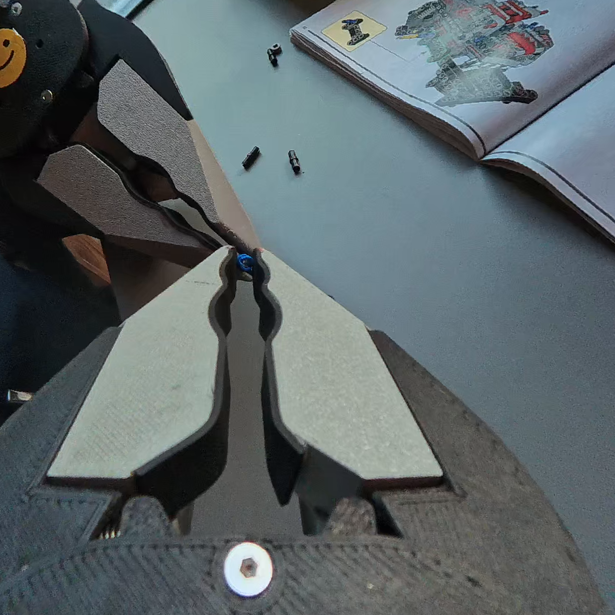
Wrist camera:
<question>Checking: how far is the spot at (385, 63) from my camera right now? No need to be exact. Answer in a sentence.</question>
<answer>It's about 0.27 meters away.</answer>
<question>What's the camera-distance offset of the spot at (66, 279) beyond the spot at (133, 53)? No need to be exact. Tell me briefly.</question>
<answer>0.12 meters more distance.</answer>
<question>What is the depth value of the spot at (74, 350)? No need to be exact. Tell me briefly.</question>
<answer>0.24 meters.</answer>
